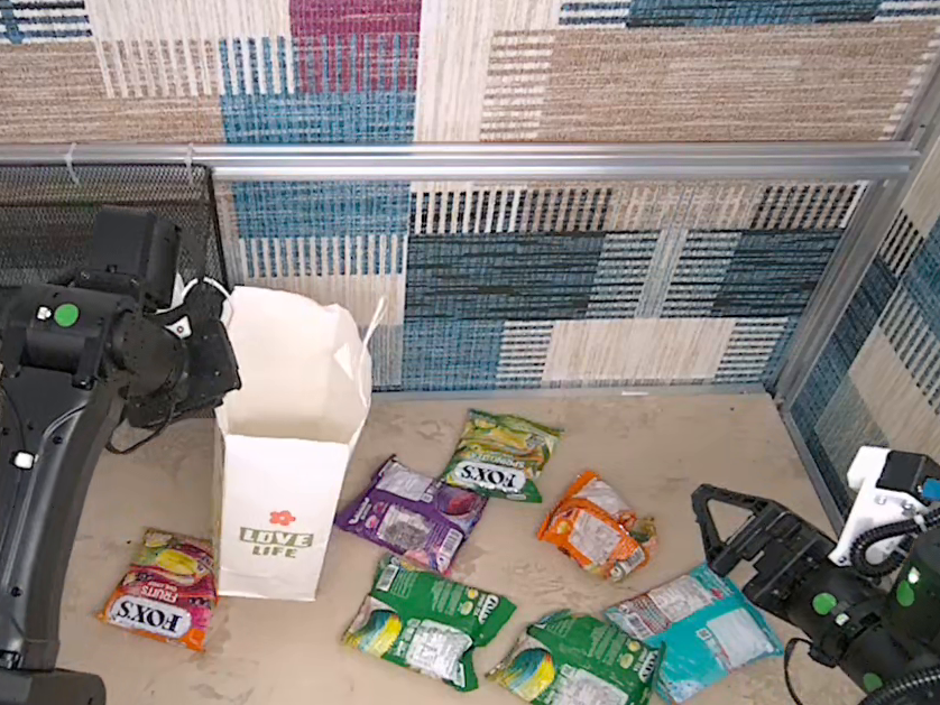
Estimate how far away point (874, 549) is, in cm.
59.4
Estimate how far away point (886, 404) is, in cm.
106.6
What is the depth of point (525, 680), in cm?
93.8
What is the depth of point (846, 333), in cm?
114.7
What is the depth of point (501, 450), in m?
1.135
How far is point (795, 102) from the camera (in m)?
0.958
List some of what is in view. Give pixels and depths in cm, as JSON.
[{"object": "yellow green Fox's candy bag", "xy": [496, 454], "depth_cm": 112.7}, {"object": "green spring tea candy bag", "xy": [420, 619], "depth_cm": 97.0}, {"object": "purple berries candy bag", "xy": [418, 516], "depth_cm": 107.2}]
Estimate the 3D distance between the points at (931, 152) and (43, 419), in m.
1.021
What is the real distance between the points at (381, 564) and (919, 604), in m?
0.611
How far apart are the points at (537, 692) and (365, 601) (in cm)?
22.4
